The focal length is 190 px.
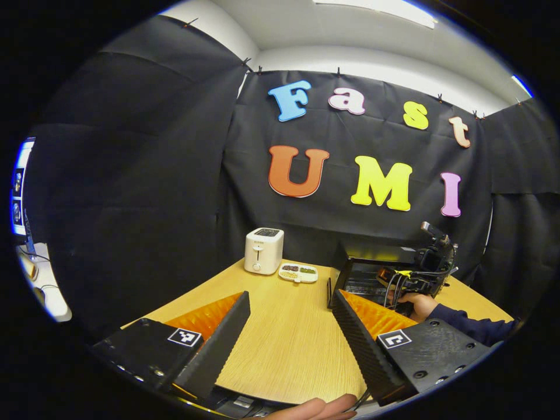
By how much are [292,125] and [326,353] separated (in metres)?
1.091

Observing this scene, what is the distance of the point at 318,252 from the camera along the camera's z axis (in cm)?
88.9

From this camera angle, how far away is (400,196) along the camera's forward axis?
807 mm

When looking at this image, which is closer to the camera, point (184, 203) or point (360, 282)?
point (360, 282)

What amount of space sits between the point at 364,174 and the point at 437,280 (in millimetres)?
706

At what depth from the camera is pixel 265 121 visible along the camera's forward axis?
94.7 cm

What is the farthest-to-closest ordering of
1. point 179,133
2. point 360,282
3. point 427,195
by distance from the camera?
point 427,195, point 179,133, point 360,282

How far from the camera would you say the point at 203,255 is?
0.869 m

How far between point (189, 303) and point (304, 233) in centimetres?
65.4

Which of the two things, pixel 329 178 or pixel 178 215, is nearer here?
pixel 178 215

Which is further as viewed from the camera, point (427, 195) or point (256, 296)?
point (427, 195)

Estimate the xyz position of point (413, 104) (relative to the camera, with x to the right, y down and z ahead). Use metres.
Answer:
(0.832, -0.790, 0.773)

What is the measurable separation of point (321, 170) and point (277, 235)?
0.463 meters

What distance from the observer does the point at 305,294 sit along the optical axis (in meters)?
0.495

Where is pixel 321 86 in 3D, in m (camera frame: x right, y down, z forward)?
(0.233, -0.877, 0.901)

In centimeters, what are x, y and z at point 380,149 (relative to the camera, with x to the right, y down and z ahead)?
(52.1, -36.9, 83.7)

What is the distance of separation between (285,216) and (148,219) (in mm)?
637

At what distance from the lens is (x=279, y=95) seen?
0.943 metres

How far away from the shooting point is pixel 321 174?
89.6cm

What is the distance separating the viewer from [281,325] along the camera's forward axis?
0.341 meters

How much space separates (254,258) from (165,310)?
0.361m

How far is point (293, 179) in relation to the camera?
0.925 m

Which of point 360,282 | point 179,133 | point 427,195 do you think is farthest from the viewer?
point 427,195
